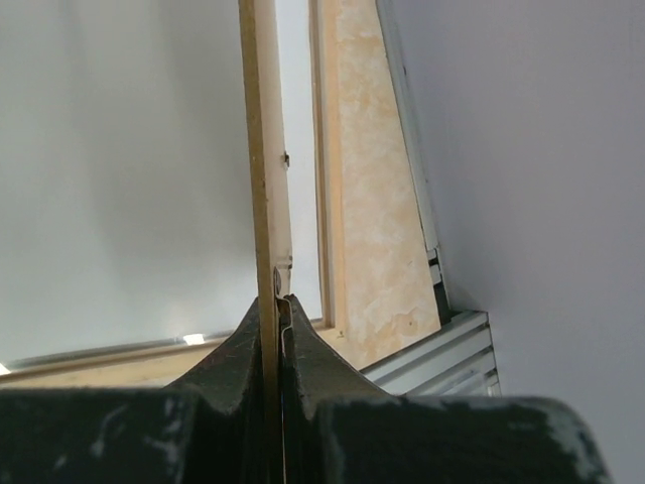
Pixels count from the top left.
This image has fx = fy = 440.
Give the 3D distance separating the surface at 359,145 and the surface at 50,45. No need to be exact.
about 278 mm
Seen from the camera, which is farther off, the surface at 50,45 or the surface at 216,85?
the surface at 216,85
Could you figure out which of the surface at 1,22 and the surface at 359,145 is farther away?
the surface at 359,145
Which is more close to camera, the surface at 69,102 or the surface at 579,324?
the surface at 69,102
Looking at this photo, what's the depth of the surface at 501,124? No need to be exact.
about 455 mm
